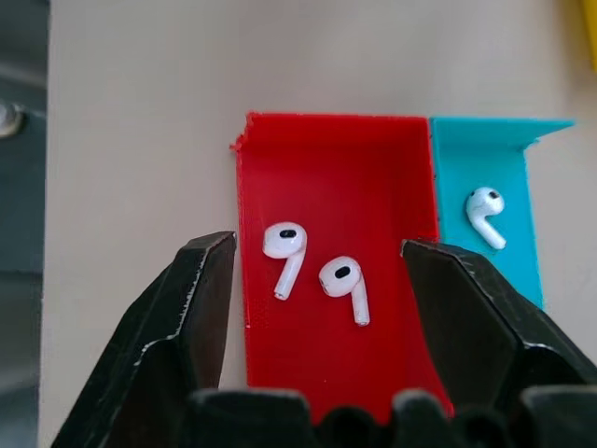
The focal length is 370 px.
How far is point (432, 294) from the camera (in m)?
0.085
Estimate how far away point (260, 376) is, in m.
0.155
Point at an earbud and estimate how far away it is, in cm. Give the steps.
Position in the image: (284, 238)
Edges: (284, 222), (284, 300)
Apparent size = 300 - 222 = 78 px
Physical size ≈ 3.3 cm
Depth = focal length · physical size / apparent size = 370 · 3.3 / 78 = 15.7 cm
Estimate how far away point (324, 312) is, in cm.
16.3
